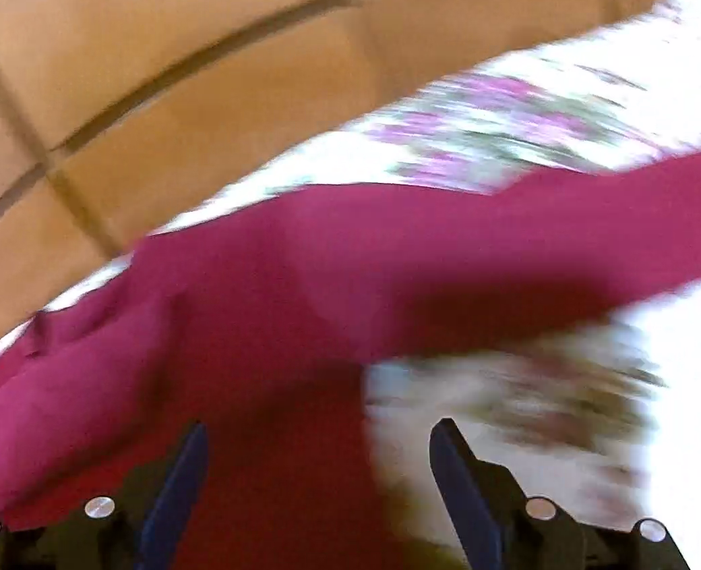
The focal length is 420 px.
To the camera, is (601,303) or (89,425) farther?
(89,425)

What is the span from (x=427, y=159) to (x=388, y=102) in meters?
0.201

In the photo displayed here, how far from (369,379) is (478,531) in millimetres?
96

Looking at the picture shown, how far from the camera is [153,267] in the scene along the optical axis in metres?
0.259

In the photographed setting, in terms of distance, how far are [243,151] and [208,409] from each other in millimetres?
344

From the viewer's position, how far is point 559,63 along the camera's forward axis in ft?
1.179

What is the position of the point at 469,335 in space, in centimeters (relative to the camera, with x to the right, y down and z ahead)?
(4.8, 2.0, 16.3)

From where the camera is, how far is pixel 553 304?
157 mm

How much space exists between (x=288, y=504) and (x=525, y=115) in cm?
32.3

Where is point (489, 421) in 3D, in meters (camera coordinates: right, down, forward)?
(0.049, 0.046, 0.134)

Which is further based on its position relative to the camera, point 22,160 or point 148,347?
point 22,160

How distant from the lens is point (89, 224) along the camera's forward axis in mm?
426

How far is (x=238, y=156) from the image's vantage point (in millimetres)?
441

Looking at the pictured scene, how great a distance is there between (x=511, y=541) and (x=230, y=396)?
0.136 metres

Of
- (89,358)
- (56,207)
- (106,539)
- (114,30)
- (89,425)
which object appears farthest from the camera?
(56,207)

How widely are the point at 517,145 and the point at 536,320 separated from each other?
0.555 ft

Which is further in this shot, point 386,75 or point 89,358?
point 386,75

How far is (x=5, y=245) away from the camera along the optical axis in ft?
1.307

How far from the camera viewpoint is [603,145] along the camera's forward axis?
238mm

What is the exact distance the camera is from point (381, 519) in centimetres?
12.0

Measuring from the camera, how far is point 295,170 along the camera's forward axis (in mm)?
341

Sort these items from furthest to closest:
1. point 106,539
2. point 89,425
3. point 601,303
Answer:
point 89,425, point 601,303, point 106,539

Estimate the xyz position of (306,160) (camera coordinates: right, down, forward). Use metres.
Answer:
(-0.037, -0.109, 0.350)
